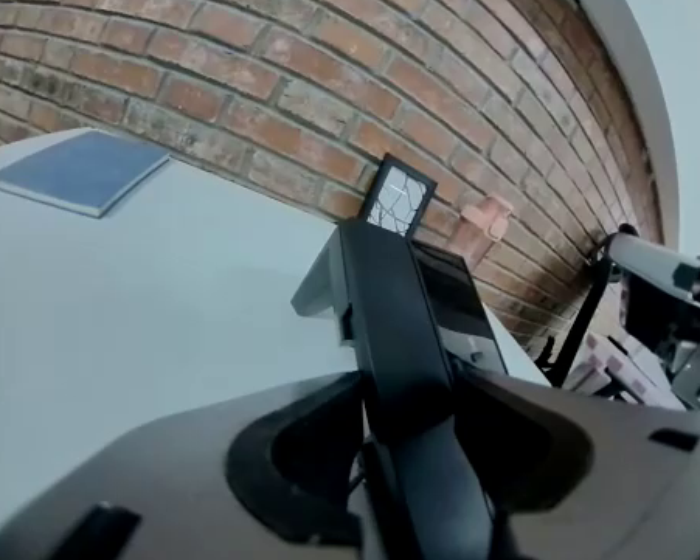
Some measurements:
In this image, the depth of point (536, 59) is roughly 23.5 cm.
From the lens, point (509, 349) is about 31.2 cm away.
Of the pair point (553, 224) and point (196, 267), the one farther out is point (553, 224).
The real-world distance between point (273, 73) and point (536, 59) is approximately 48.0 cm.
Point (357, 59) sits 26.3 cm from the camera.
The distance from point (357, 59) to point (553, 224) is 59.3 cm.
